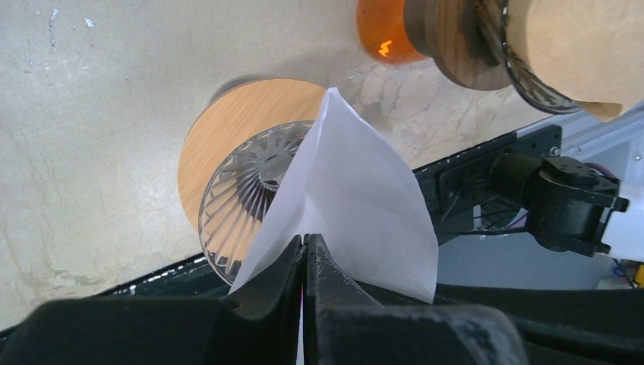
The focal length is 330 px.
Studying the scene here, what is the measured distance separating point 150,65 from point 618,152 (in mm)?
662

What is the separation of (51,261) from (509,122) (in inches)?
21.35

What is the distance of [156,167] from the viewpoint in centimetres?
30.8

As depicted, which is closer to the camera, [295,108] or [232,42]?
[295,108]

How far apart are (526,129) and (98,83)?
493 millimetres

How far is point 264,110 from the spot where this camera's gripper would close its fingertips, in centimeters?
7.8

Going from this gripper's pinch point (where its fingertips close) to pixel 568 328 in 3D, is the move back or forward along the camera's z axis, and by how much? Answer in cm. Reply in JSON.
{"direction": "back", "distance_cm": 5.8}

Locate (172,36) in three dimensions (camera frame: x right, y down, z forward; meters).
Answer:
(-0.130, -0.125, 0.272)

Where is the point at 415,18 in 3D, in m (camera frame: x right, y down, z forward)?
(0.064, -0.121, 0.235)

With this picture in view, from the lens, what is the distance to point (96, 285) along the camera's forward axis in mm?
333

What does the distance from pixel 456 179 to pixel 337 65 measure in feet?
0.705

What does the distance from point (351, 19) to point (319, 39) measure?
37 mm

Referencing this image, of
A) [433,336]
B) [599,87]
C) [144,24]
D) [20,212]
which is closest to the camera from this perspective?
[433,336]

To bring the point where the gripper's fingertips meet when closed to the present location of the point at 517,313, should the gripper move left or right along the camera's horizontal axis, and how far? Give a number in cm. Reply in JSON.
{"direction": "right", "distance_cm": 6.6}

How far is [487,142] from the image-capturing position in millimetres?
427

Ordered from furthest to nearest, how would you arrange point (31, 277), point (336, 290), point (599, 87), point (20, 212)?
1. point (31, 277)
2. point (20, 212)
3. point (599, 87)
4. point (336, 290)

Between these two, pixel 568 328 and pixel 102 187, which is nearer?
pixel 568 328

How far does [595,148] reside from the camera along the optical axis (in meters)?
0.494

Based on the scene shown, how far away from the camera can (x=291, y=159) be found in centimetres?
20.2

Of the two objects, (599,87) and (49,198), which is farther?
(49,198)

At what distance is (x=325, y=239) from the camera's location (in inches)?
5.42

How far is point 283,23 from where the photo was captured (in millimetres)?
295

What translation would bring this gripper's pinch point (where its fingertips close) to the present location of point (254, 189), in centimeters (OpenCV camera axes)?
(-3.6, -2.2, 5.0)

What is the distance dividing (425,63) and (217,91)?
0.221 m

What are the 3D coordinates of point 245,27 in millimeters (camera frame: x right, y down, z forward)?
(-72, -139, 287)

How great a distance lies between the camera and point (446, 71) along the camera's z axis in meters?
0.213

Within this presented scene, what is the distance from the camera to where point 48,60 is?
0.252 meters
